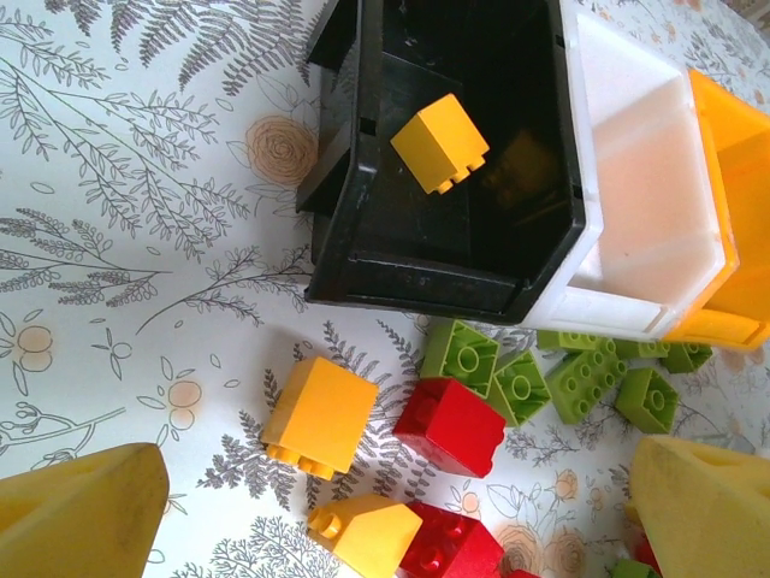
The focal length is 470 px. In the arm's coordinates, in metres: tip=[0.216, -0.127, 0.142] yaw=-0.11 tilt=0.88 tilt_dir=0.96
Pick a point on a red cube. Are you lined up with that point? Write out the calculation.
Red cube: pixel (448, 424)
Where the gripper would land, going straight down: (248, 445)
Gap right in the image ≈ 0.084 m
Gap up in the image ≈ 0.008 m
Image right, in the arm's axes = (cos(yaw), sin(yaw)) = (cos(-0.11), sin(-0.11)) = (0.994, -0.110)
Image up, in the arm's axes = (-sin(yaw), cos(yaw)) = (0.110, 0.994)
Move = gap right · image right + gap up · image up = 0.084 · (0.994, -0.110) + 0.008 · (0.110, 0.994) = (0.084, -0.001) m
Goal = tip + move = (0.216, -0.127) + (0.084, -0.001) = (0.300, -0.128) m
Distance to move = √(0.084² + (-0.001)²) = 0.084 m
Lined up (within 0.02 m)? 0.084 ≥ 0.02, so no
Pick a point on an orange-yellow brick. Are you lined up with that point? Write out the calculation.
Orange-yellow brick: pixel (314, 430)
Where the gripper would land, going straight down: (248, 445)
Gap right in the image ≈ 0.018 m
Gap up in the image ≈ 0.006 m
Image right, in the arm's axes = (cos(yaw), sin(yaw)) = (cos(-0.11), sin(-0.11)) = (0.994, -0.110)
Image up, in the arm's axes = (-sin(yaw), cos(yaw)) = (0.110, 0.994)
Move = gap right · image right + gap up · image up = 0.018 · (0.994, -0.110) + 0.006 · (0.110, 0.994) = (0.019, 0.004) m
Goal = tip + move = (0.216, -0.127) + (0.019, 0.004) = (0.235, -0.123) m
Distance to move = √(0.019² + 0.004²) = 0.019 m
Lined up (within 0.02 m)? 0.019 < 0.02, so yes
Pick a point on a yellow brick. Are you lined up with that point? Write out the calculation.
Yellow brick: pixel (439, 143)
Where the gripper would land, going straight down: (248, 445)
Gap right in the image ≈ 0.082 m
Gap up in the image ≈ 0.153 m
Image right, in the arm's axes = (cos(yaw), sin(yaw)) = (cos(-0.11), sin(-0.11)) = (0.994, -0.110)
Image up, in the arm's axes = (-sin(yaw), cos(yaw)) = (0.110, 0.994)
Move = gap right · image right + gap up · image up = 0.082 · (0.994, -0.110) + 0.153 · (0.110, 0.994) = (0.098, 0.143) m
Goal = tip + move = (0.216, -0.127) + (0.098, 0.143) = (0.314, 0.016) m
Distance to move = √(0.098² + 0.143²) = 0.173 m
Lined up (within 0.02 m)? 0.173 ≥ 0.02, so no
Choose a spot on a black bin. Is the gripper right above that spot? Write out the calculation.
Black bin: pixel (474, 252)
Where the gripper would land, going straight down: (248, 445)
Gap right in the image ≈ 0.124 m
Gap up in the image ≈ 0.107 m
Image right, in the arm's axes = (cos(yaw), sin(yaw)) = (cos(-0.11), sin(-0.11)) = (0.994, -0.110)
Image up, in the arm's axes = (-sin(yaw), cos(yaw)) = (0.110, 0.994)
Move = gap right · image right + gap up · image up = 0.124 · (0.994, -0.110) + 0.107 · (0.110, 0.994) = (0.135, 0.093) m
Goal = tip + move = (0.216, -0.127) + (0.135, 0.093) = (0.351, -0.034) m
Distance to move = √(0.135² + 0.093²) = 0.164 m
Lined up (within 0.02 m)? 0.164 ≥ 0.02, so no
